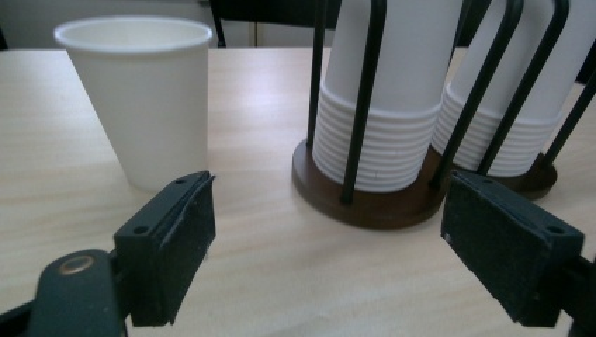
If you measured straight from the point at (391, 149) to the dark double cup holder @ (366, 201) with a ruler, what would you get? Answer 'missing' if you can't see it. about 1.4 in
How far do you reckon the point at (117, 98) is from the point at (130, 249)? about 4.6 in
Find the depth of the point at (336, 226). about 7.2 in
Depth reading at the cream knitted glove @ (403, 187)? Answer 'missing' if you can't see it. missing
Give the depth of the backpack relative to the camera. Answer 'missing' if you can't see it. missing
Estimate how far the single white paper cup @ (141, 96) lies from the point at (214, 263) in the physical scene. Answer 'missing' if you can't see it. about 3.6 in
